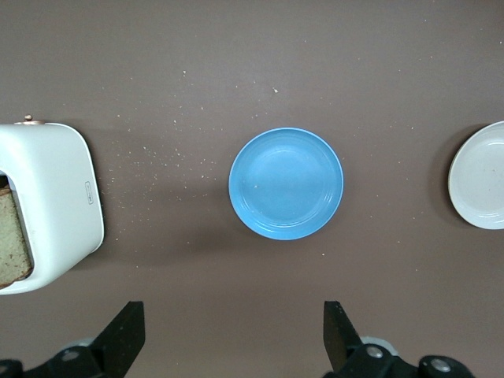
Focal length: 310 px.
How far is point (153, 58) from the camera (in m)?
0.50
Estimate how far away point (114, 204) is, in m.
0.55
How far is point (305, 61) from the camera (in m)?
0.51
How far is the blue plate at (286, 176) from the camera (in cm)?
53.8
